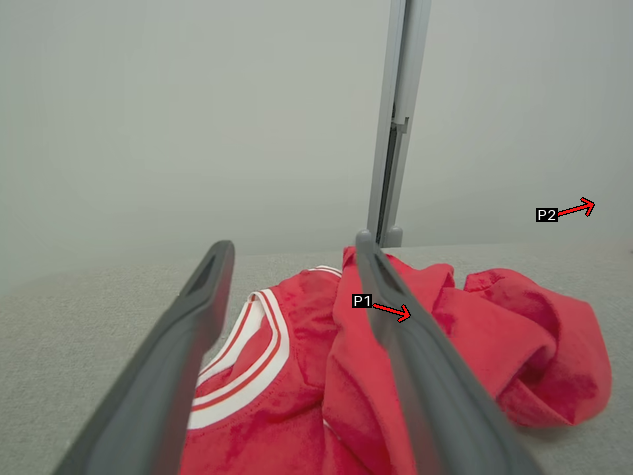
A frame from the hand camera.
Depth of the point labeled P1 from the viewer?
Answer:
8 cm
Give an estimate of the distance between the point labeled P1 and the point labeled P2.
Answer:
110 cm
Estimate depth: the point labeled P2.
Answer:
88 cm
